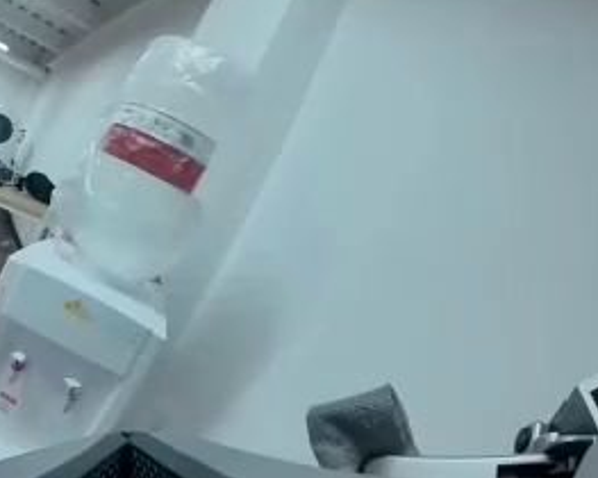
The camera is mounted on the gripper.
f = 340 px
How far away from the viewer does the cloth at pixel x=364, y=424 sit? Tell me briefly.
=> I'd say 216 millimetres.
Camera distance of the dispenser at pixel x=57, y=340? Tell me briefly.
=> It's about 439 millimetres away.
In terms of distance from the camera, by what margin does the point at x=76, y=28 exceed the point at x=301, y=180? Tell me briefly.
=> Something like 2282 millimetres.
Given the point at x=374, y=344 and the point at x=374, y=124, return the one farther from the camera. Tell me briefly.
=> I think the point at x=374, y=124.
how far apart the cloth at pixel x=364, y=424 and the dispenser at pixel x=57, y=340
Tell me briefly.
=> Around 479 millimetres, point to point.
